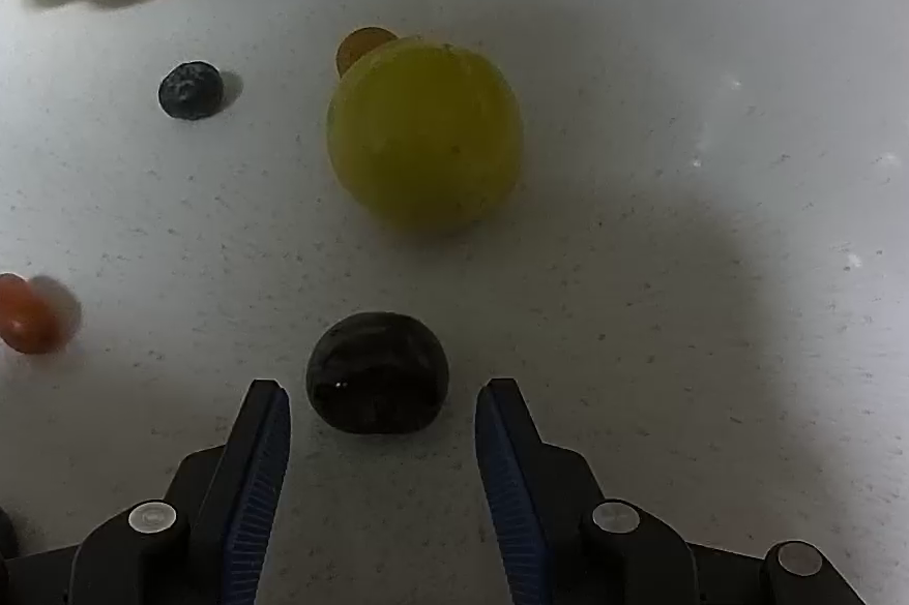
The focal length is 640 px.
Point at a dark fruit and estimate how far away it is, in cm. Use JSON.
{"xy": [379, 373], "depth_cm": 12.3}
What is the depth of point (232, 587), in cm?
7.0
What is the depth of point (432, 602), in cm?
11.3
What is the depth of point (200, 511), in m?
0.08
